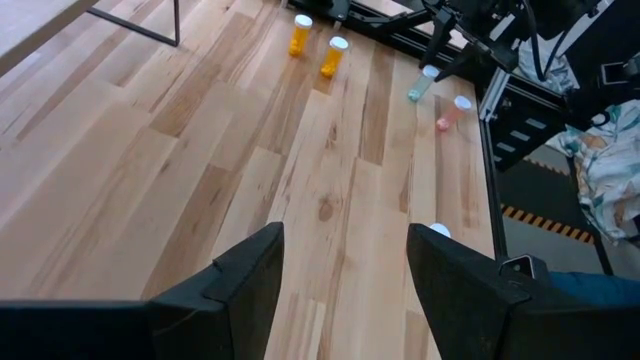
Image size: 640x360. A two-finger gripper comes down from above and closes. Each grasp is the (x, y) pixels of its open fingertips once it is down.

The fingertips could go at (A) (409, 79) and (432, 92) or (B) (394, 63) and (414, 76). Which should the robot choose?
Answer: A

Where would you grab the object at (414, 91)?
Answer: [[411, 76], [433, 91]]

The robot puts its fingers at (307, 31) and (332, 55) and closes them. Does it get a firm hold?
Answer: No

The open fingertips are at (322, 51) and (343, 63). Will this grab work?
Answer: Yes

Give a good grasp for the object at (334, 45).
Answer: [[319, 52], [345, 64]]

